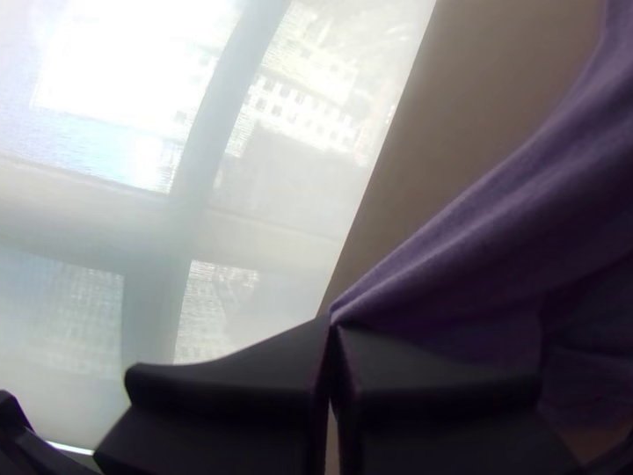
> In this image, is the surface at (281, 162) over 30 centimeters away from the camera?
yes
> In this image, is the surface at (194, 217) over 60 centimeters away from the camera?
no
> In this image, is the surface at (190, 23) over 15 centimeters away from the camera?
yes
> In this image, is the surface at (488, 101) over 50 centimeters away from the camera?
no
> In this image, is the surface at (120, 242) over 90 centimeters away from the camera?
no
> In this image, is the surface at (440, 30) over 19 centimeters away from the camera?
yes
